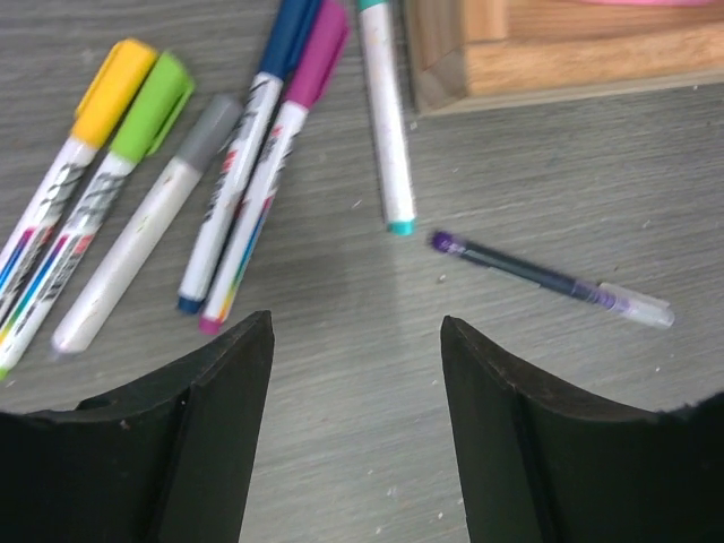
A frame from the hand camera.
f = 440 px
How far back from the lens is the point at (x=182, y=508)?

7.5 centimetres

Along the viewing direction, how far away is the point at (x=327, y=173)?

19.0 centimetres

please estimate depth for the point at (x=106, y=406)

7.0 centimetres

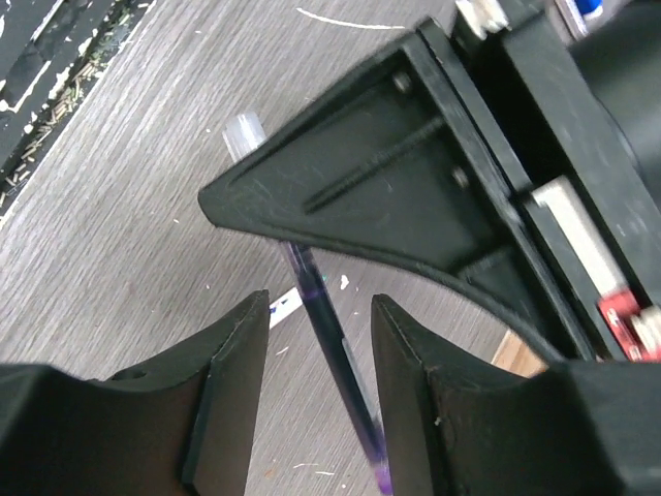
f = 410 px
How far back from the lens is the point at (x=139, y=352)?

23.8 centimetres

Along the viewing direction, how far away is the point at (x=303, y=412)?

29.7 centimetres

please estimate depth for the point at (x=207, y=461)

7.5 centimetres

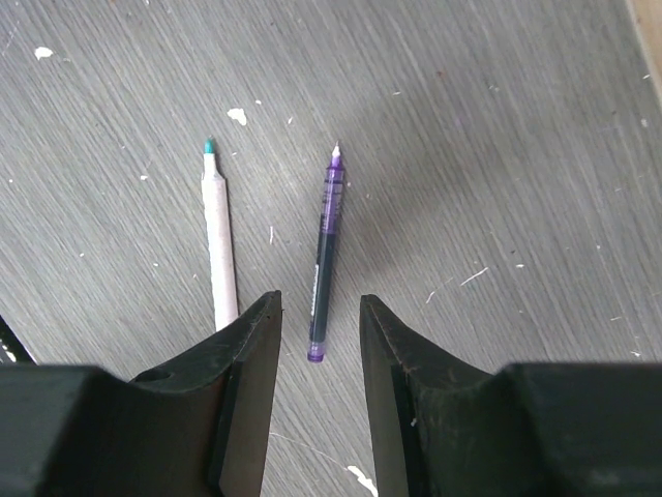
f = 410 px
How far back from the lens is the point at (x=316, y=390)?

24.7 centimetres

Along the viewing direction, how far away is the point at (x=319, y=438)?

25.5 centimetres

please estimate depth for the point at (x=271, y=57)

20.4 centimetres

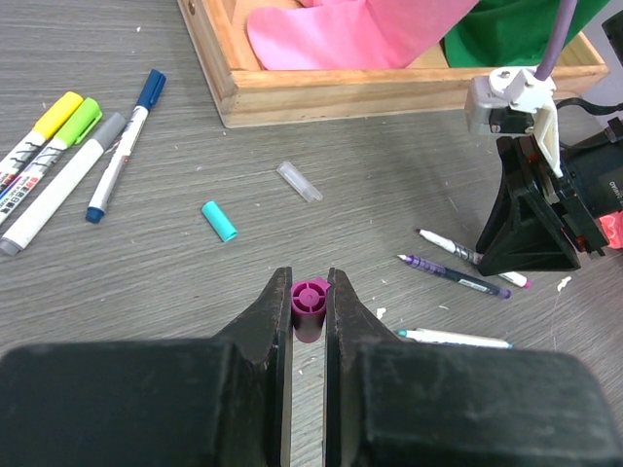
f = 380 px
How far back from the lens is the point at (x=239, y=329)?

8.7 centimetres

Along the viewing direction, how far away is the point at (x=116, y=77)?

30.5 centimetres

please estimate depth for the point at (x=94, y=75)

29.9 centimetres

